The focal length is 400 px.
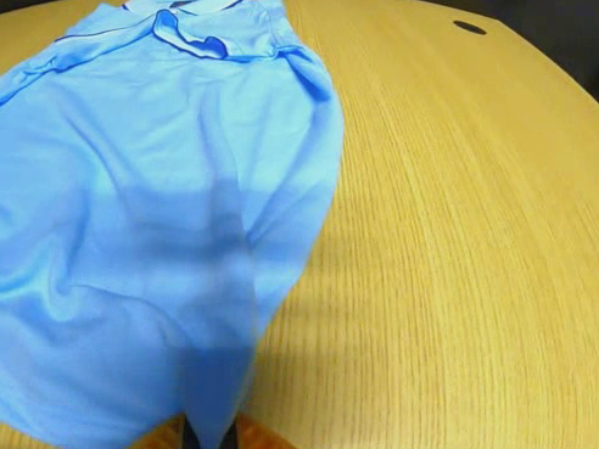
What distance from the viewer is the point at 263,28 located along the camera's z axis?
37.0 centimetres

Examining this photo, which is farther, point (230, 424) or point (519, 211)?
point (519, 211)

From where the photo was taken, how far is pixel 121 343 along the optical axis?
142mm

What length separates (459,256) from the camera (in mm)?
196

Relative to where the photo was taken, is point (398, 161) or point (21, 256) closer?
point (21, 256)

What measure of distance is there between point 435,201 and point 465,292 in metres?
0.066

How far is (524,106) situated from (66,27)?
57.5cm

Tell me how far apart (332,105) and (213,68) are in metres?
0.116

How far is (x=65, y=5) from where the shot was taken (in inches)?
19.58

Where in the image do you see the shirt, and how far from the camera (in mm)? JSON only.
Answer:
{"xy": [121, 215], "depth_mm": 190}

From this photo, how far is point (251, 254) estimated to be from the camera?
180mm

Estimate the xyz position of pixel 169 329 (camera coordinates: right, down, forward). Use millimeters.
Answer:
(-52, 49, 149)

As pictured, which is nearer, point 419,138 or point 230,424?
point 230,424

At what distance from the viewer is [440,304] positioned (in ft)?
0.575

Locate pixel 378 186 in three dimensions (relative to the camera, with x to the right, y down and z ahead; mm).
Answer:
(46, -25, 224)

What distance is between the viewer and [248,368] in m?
0.144

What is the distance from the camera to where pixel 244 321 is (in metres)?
0.155

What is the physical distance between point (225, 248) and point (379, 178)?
0.349 ft
